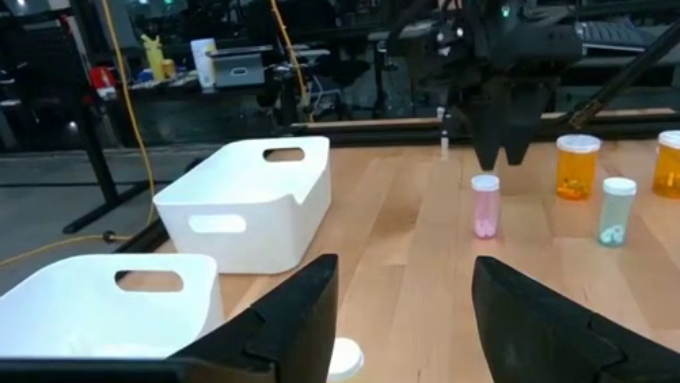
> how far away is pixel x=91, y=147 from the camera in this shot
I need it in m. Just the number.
2.675
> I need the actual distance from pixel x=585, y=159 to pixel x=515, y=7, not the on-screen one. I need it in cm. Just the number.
20.7
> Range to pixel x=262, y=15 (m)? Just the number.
2.659
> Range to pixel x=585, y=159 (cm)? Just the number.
47.3
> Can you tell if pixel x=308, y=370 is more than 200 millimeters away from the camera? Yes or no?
no
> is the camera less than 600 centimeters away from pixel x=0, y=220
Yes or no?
yes
